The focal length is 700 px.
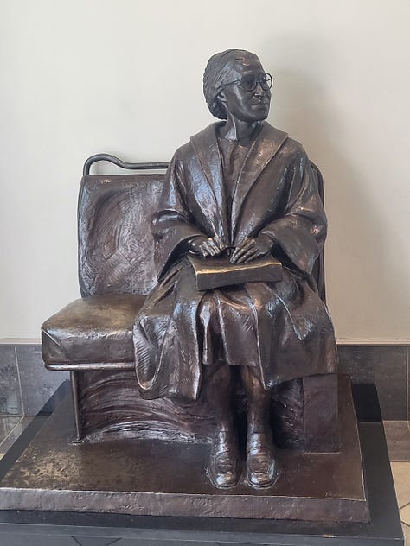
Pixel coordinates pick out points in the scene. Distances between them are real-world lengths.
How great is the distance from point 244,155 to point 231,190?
0.41 ft

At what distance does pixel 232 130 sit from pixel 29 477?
1.27 meters

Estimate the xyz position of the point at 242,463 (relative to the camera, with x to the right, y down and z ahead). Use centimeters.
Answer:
(11, 57, 207)

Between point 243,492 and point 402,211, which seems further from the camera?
point 402,211

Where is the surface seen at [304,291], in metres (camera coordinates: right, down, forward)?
(0.30, 0.06, 2.10)

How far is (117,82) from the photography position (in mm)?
2662

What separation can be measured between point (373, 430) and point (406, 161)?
99 centimetres

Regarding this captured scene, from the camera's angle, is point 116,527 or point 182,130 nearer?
point 116,527

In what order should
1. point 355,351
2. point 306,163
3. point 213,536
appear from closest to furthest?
1. point 213,536
2. point 306,163
3. point 355,351

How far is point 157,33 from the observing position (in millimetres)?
2602

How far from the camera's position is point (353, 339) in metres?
2.77

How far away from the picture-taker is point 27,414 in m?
3.00

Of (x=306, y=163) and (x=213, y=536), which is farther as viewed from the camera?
(x=306, y=163)

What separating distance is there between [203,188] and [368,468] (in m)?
1.03

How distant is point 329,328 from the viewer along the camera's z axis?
2.02 metres

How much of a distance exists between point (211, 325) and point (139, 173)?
3.38ft

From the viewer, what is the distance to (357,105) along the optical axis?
2580mm

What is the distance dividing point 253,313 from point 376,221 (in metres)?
0.96

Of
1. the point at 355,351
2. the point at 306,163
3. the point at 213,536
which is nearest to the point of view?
the point at 213,536

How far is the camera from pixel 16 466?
85.2 inches

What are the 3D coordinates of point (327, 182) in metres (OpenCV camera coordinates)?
(0.47, -0.34, 2.67)

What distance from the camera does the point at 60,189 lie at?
2.79m

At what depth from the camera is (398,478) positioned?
2488mm
